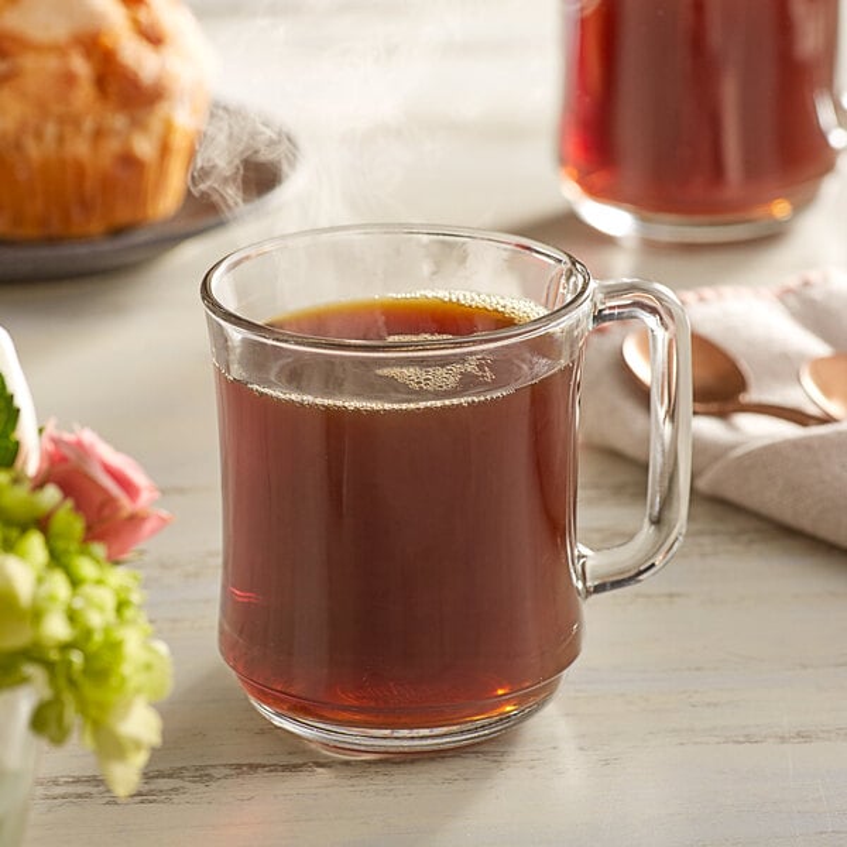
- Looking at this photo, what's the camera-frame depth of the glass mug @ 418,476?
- 19.7in
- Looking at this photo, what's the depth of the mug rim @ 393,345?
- 19.3in
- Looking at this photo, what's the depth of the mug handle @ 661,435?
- 21.6in
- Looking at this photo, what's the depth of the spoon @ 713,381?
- 27.0in
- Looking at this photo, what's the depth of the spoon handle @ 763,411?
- 26.4in
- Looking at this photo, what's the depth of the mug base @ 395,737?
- 20.4in
